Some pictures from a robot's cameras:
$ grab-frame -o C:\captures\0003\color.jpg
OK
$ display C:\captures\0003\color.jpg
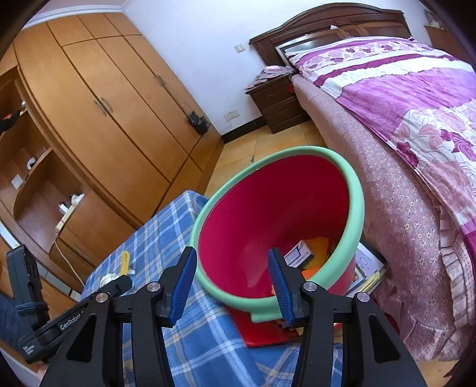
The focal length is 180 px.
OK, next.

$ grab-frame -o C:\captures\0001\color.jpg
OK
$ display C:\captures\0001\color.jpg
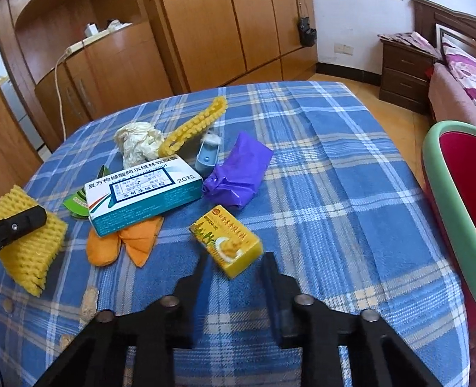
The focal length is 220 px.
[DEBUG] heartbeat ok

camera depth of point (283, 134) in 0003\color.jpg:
1618 mm.
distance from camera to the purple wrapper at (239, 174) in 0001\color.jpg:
153 mm.
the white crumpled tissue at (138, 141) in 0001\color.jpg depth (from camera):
207 mm.
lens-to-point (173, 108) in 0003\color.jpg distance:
1496 mm.
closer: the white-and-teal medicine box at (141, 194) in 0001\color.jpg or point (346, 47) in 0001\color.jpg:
The white-and-teal medicine box at (141, 194) in 0001\color.jpg.
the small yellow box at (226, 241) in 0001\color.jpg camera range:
123 mm.
